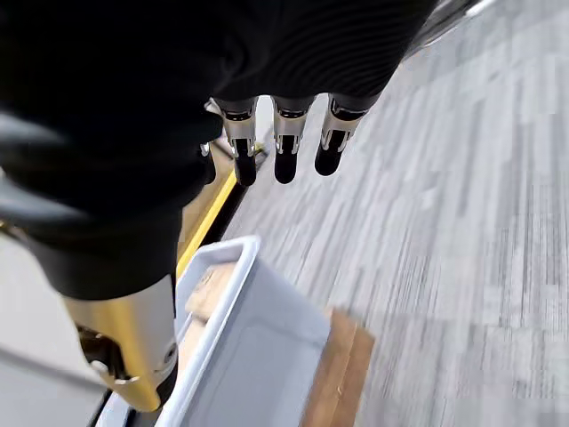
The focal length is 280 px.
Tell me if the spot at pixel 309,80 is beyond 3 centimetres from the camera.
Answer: yep
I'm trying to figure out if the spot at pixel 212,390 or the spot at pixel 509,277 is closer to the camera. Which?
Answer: spot at pixel 212,390
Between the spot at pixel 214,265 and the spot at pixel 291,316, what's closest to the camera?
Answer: spot at pixel 291,316
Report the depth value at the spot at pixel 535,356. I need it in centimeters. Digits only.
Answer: 41.2
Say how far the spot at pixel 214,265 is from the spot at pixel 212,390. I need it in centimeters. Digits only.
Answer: 26.0
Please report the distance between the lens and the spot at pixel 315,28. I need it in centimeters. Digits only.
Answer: 6.3
